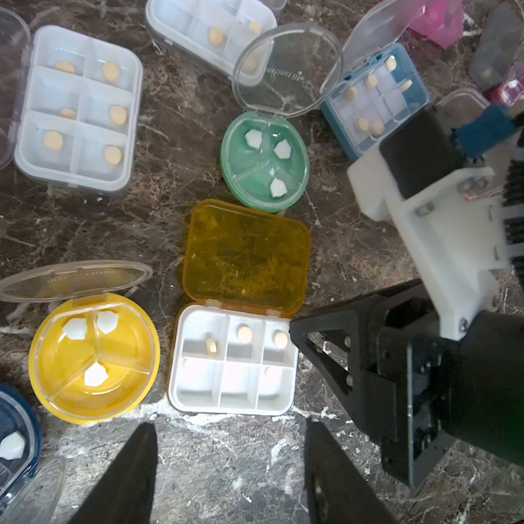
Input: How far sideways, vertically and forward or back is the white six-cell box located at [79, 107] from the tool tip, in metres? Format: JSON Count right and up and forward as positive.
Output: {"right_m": -0.099, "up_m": 0.088, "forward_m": 0.163}
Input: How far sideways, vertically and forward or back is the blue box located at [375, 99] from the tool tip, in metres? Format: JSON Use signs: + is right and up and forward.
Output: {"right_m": 0.140, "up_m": 0.093, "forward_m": 0.260}
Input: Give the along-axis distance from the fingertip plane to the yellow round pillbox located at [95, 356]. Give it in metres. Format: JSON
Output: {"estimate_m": 0.089}
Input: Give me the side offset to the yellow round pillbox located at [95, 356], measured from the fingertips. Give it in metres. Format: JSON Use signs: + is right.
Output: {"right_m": -0.086}
